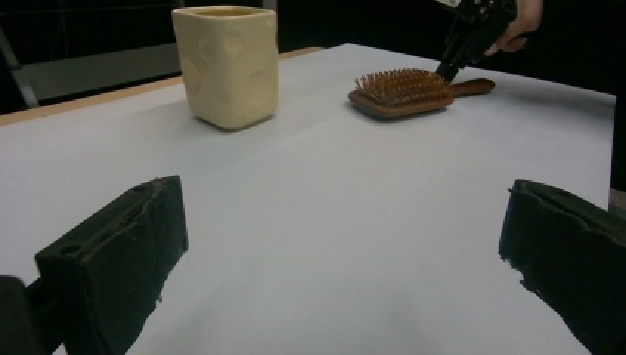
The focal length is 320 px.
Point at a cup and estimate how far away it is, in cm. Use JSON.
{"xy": [225, 33], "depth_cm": 28.2}
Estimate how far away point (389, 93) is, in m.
0.368
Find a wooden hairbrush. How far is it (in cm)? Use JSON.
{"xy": [396, 92], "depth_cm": 37.2}
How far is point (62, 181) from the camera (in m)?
0.257
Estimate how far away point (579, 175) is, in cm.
29.2
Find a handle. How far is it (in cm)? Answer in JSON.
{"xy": [477, 86], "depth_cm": 46.2}
